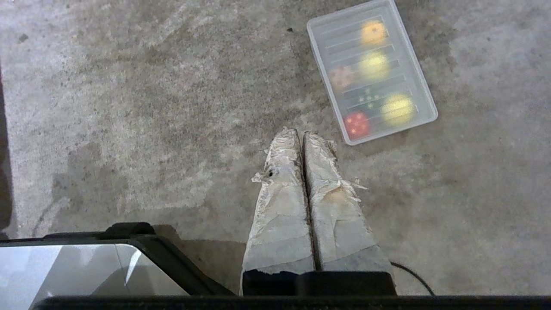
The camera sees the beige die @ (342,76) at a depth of 57.2 cm.
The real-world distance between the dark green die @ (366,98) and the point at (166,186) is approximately 47.7 cm.
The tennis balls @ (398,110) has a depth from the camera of 55.7 cm.
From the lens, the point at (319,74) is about 63.5 cm away.
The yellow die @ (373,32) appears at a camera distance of 57.6 cm.
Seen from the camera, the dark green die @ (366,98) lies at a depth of 56.6 cm.
